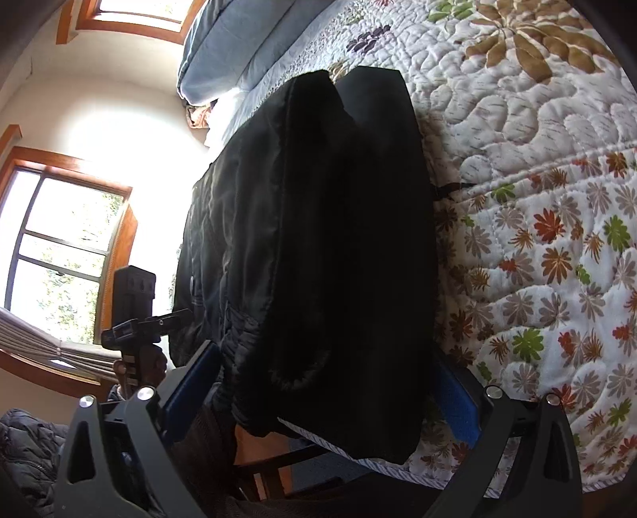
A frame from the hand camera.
> How far back from point (502, 248) is point (445, 262) along the optical axis?
Roughly 0.024 m.
> Find the distance between point (502, 248) and point (418, 101).
It's about 0.115 m.
> Point (473, 283) and point (445, 262): distance?
Looks like 0.018 m.
> How far apart are point (462, 376) and point (142, 364) in real space, point to point?
About 0.337 m apart.
> Quick one: depth of point (473, 283)?
It's 0.092 m away.
